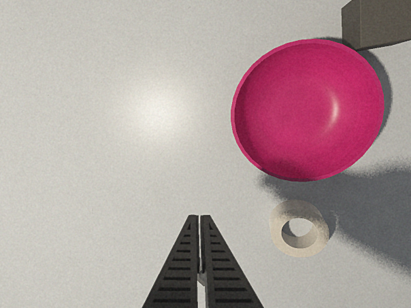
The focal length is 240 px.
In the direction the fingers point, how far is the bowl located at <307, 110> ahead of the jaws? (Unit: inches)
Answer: ~4.1 inches
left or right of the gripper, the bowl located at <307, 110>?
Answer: right
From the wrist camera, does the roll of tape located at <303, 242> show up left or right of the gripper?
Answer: right
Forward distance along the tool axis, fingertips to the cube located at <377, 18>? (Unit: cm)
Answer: ~9.1 centimeters
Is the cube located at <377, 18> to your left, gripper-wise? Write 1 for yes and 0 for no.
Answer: 0
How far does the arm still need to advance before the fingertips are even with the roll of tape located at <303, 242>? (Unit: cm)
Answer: ~5.1 centimeters
